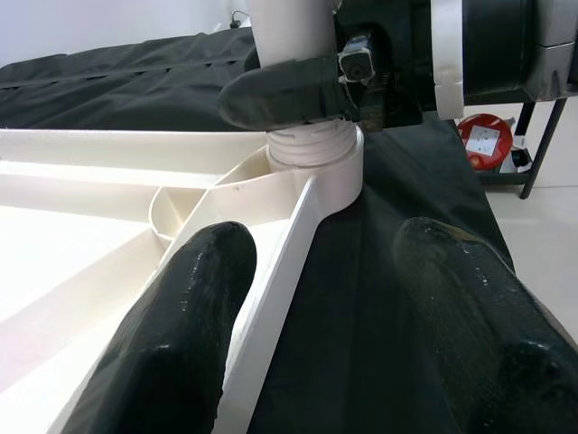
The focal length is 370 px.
> How far does the camera sit from the point at (x=426, y=66)? (in inches) Write numbers in words.
Five inches.
> What is the depth value of the point at (x=484, y=228)? (in inches) Write numbers in words.
Seven inches.
> distance from camera to the point at (x=312, y=195)? (in inches) Write numbers in words.
Seven inches.
> Give me the range from the camera to the point at (x=125, y=86). (in inches) Write numbers in words.
Fifteen inches.
